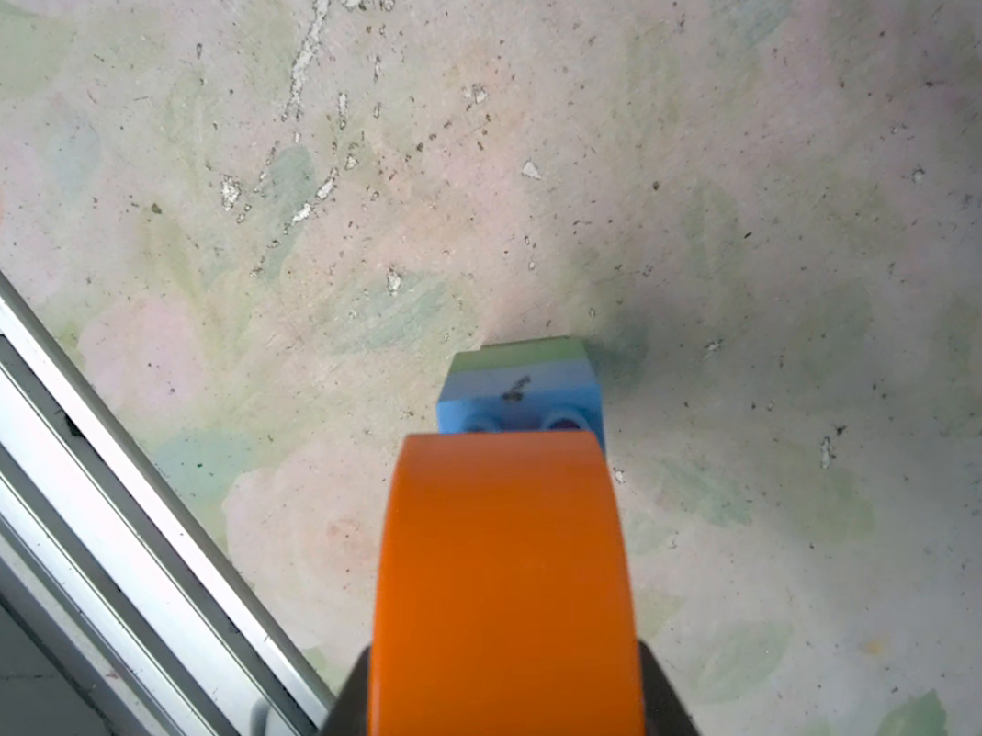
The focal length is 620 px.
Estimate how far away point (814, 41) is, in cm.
21.6
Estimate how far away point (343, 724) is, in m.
0.076
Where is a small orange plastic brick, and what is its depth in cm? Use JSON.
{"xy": [503, 699], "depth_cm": 7.1}
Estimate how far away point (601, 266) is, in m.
0.229
